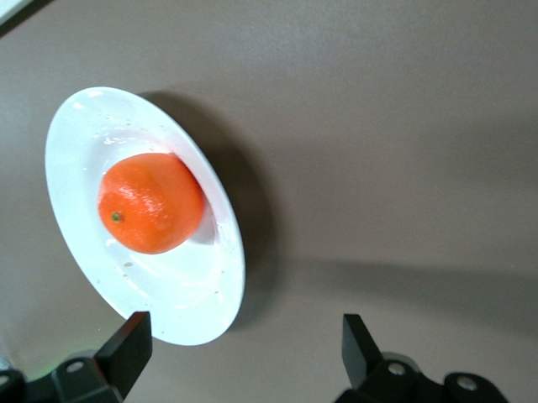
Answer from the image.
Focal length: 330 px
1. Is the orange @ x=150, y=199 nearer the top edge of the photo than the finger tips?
yes
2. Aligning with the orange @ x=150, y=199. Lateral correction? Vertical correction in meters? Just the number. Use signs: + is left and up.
(+0.069, +0.056)
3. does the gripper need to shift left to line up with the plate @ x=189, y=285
yes
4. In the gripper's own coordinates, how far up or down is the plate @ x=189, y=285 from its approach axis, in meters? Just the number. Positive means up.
-0.031
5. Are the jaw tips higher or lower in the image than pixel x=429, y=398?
higher
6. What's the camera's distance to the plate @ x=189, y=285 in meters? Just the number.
0.294
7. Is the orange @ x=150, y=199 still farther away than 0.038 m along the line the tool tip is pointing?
yes
